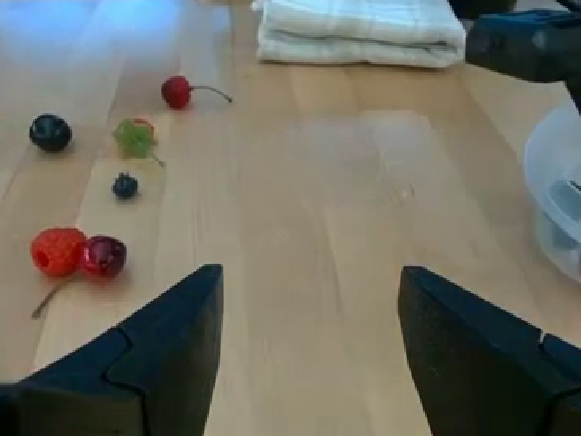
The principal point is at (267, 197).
Measured from the gripper fingertips, where does the small dark blue berry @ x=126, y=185 sit? Use centimetres and the camera axes x right, y down, z forward, and give x, y, z.
(-9.2, -2.7, 19.0)

